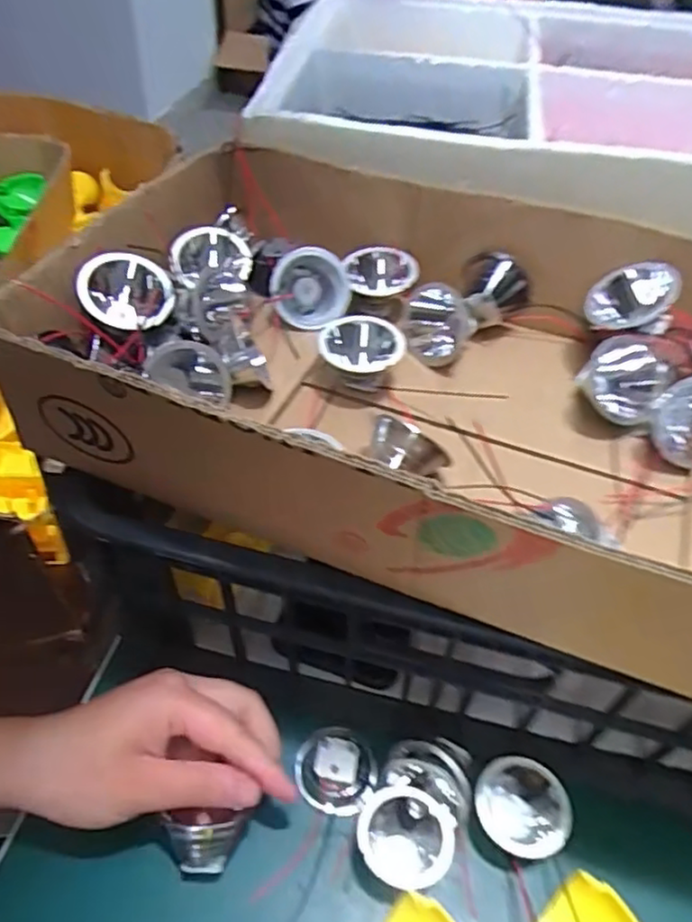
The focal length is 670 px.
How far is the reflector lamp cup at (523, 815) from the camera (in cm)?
33.8
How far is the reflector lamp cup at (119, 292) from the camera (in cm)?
34.3
